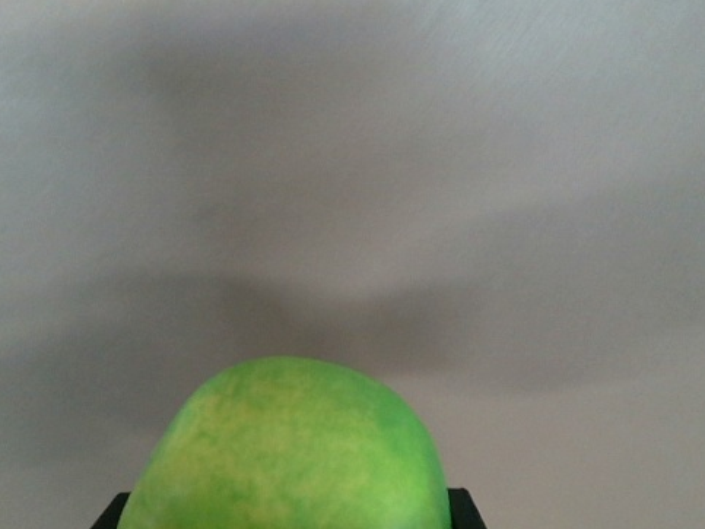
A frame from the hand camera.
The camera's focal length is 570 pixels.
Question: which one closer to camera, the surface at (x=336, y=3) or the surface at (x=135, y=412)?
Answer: The surface at (x=336, y=3) is closest.

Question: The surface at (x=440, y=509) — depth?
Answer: Around 11.6 centimetres.

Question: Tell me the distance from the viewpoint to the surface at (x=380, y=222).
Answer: 21.1 centimetres.

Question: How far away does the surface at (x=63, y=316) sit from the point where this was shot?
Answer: I'd estimate 22.9 centimetres.

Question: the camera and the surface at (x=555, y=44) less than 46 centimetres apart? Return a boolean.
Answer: true

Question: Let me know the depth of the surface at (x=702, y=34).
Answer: It's about 18.5 centimetres away.

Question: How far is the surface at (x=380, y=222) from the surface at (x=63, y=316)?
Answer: I get 13.7 centimetres.

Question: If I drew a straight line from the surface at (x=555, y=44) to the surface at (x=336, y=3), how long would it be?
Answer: The distance is about 7.1 centimetres.

